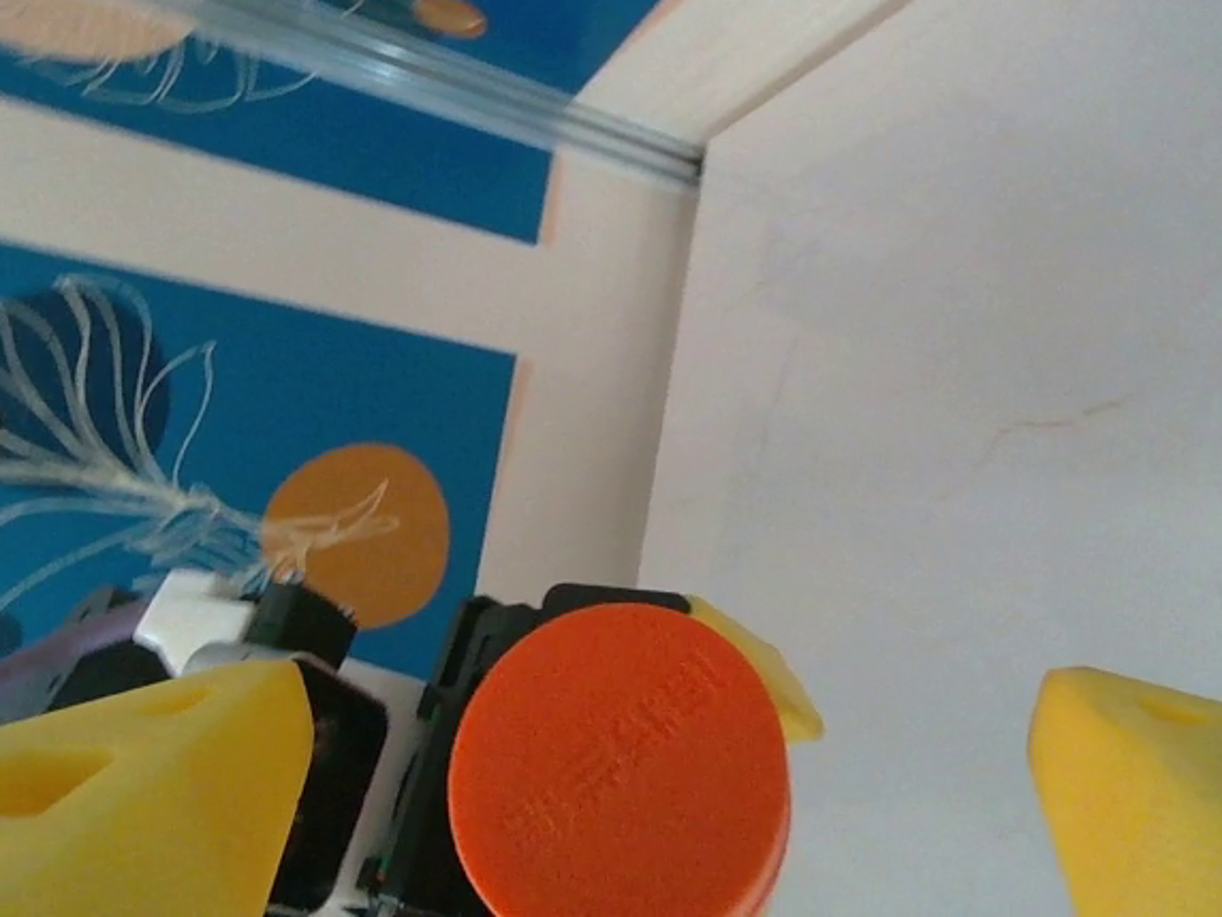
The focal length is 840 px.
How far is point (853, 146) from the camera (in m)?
0.587
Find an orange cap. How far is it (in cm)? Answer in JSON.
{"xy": [622, 783], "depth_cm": 11.8}
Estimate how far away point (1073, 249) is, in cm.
39.8
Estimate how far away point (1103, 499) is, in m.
0.358
